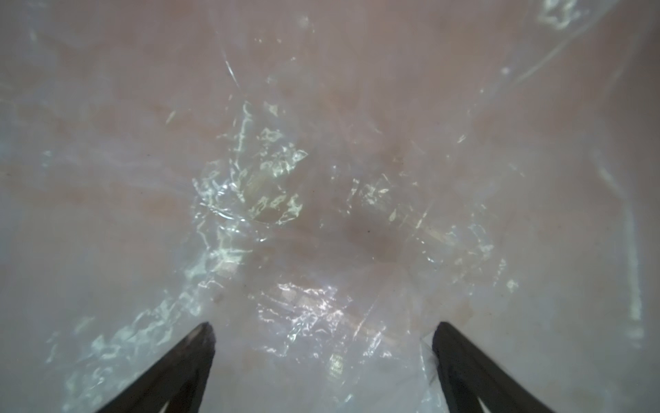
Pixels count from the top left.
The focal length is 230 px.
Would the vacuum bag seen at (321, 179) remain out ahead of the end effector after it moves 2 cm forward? yes
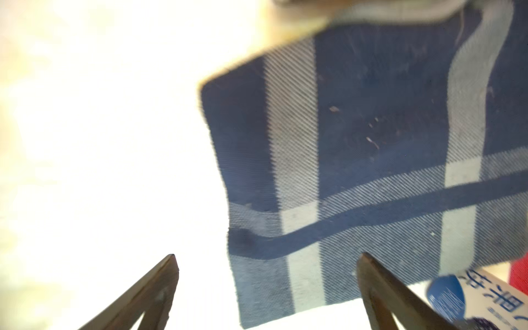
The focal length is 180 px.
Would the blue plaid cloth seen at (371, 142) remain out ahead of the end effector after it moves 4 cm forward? yes
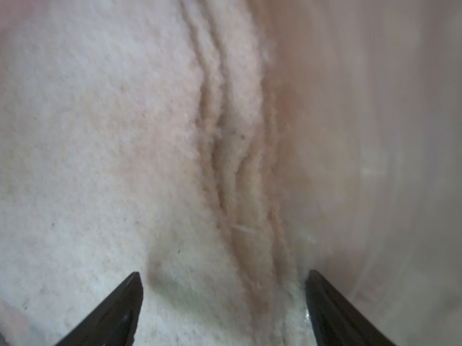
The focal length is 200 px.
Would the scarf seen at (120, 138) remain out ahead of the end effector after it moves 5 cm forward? no
